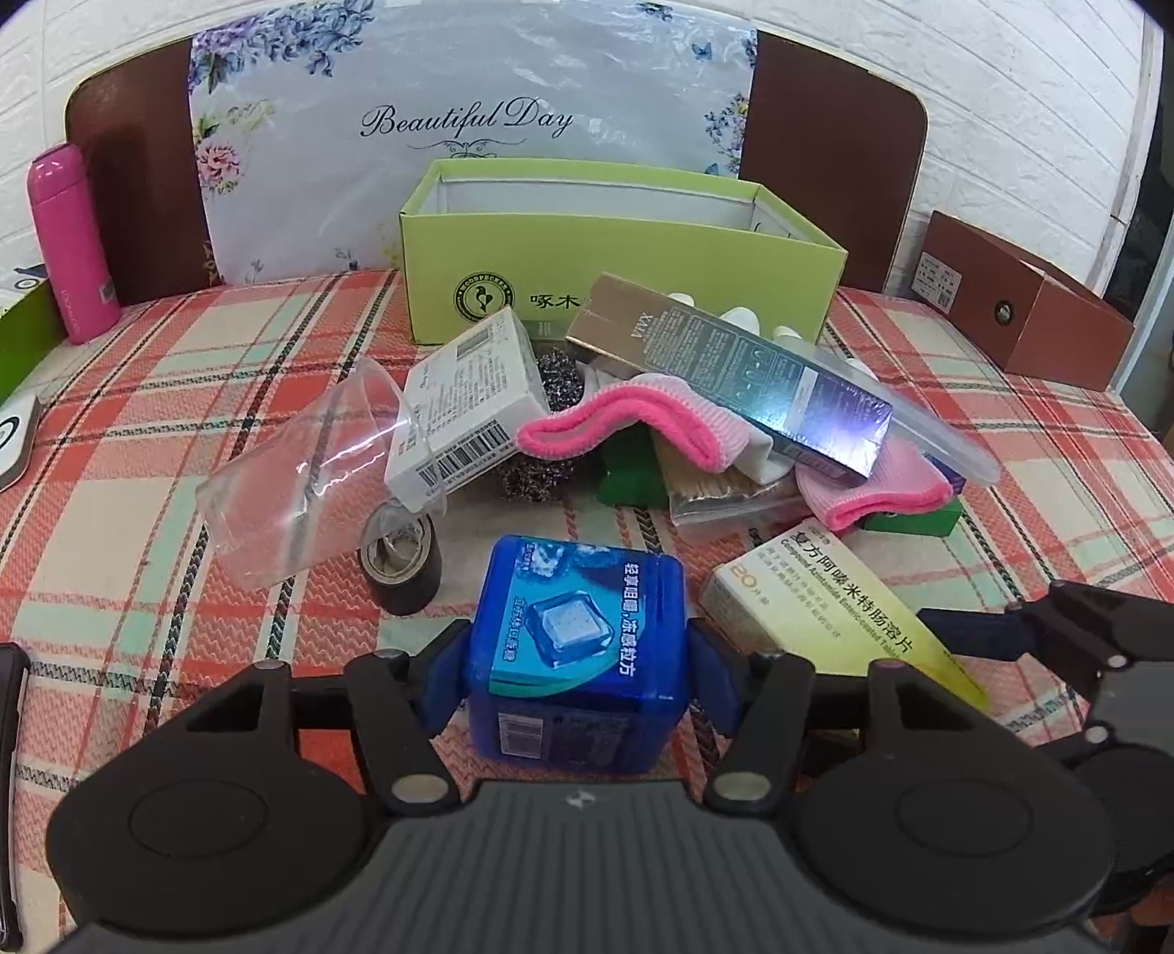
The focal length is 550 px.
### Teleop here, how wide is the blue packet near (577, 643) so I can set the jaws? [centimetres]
A grasp on the blue packet near (577, 643) requires a jaw opening of about 5.2cm.

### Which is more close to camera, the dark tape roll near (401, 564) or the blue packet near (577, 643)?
Between the dark tape roll near (401, 564) and the blue packet near (577, 643), the one that comes first in depth is the blue packet.

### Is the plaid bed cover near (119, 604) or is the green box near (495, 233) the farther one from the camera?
Of the plaid bed cover near (119, 604) and the green box near (495, 233), the one with the larger depth is the green box.

